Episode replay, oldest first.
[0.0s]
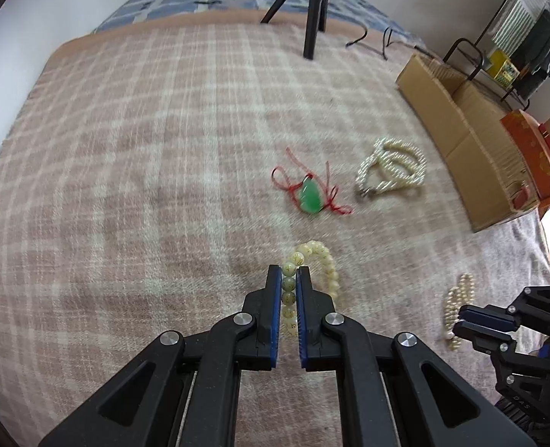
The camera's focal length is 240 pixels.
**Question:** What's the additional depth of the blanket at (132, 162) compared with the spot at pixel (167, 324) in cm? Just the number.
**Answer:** 3.5

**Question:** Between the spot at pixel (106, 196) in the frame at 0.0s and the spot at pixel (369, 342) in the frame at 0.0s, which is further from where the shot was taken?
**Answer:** spot at pixel (106, 196) in the frame at 0.0s

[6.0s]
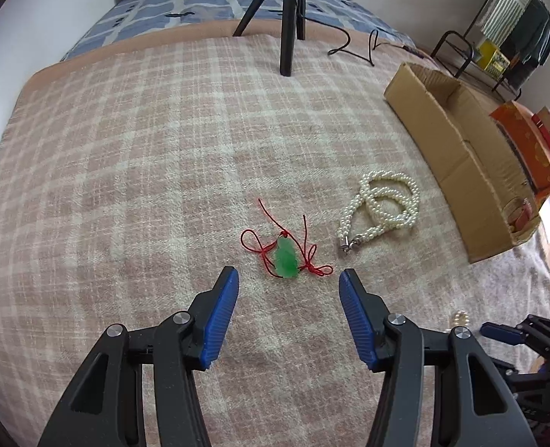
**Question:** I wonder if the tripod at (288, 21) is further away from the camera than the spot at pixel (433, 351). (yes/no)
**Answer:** Yes.

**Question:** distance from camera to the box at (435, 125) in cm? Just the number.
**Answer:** 19.7

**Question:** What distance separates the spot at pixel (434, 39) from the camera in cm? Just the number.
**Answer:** 124.2

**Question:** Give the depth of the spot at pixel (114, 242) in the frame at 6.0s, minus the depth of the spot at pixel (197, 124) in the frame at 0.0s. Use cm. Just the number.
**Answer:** -4.4

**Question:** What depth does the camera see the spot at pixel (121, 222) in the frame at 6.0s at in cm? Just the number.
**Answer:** 15.7

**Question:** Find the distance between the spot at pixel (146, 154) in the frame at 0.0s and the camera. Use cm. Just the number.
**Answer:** 17.5

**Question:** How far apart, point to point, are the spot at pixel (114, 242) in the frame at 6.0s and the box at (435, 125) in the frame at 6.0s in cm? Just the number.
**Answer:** 32.5

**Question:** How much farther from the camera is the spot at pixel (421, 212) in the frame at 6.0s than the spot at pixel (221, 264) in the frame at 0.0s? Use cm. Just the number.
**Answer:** 4.7

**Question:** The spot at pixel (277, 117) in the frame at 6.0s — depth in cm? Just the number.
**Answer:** 22.0

